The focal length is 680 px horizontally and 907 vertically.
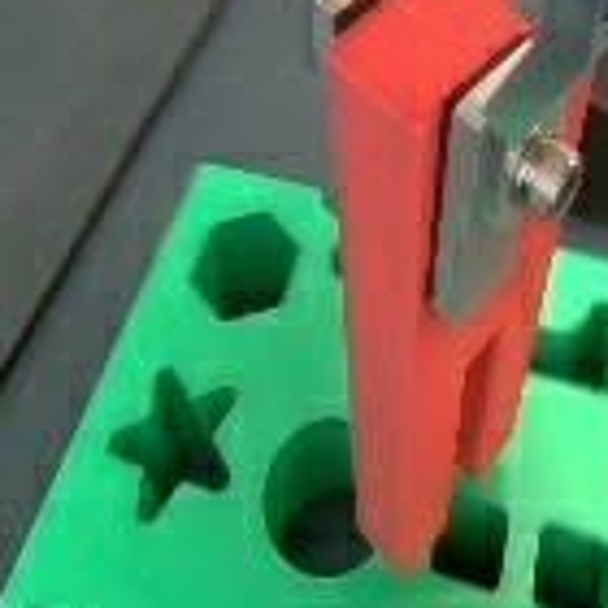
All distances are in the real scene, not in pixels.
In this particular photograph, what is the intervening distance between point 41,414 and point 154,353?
9.1 cm

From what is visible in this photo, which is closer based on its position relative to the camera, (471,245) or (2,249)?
(471,245)

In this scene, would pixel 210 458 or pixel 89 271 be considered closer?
pixel 210 458

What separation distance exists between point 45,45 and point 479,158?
1.205 feet

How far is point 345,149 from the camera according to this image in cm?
13.2

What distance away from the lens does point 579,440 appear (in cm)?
26.7

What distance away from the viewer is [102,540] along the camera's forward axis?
27.4 cm

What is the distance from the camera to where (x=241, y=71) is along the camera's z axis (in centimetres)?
48.4

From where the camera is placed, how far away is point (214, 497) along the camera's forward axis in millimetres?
277

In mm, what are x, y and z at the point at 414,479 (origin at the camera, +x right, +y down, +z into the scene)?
(31, 36, 184)

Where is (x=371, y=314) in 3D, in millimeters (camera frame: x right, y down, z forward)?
(15, 2, 154)

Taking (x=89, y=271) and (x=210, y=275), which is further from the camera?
(x=89, y=271)

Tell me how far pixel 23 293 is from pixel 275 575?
0.700 ft

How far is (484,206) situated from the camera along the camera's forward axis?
0.115 m

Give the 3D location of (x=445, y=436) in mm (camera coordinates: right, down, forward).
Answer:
(39, 28, 186)

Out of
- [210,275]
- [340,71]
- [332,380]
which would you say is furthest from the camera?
[210,275]

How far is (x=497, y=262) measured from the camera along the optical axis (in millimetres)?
139

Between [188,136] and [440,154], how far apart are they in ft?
1.171

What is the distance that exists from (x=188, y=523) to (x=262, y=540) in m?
0.031

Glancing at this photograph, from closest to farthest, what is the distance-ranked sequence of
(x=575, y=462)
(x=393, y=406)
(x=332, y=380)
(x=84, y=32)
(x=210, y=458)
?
(x=393, y=406), (x=575, y=462), (x=332, y=380), (x=210, y=458), (x=84, y=32)

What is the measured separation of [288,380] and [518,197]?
19.5 cm

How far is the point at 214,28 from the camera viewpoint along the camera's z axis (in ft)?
1.676

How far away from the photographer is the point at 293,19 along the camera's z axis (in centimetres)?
50.5
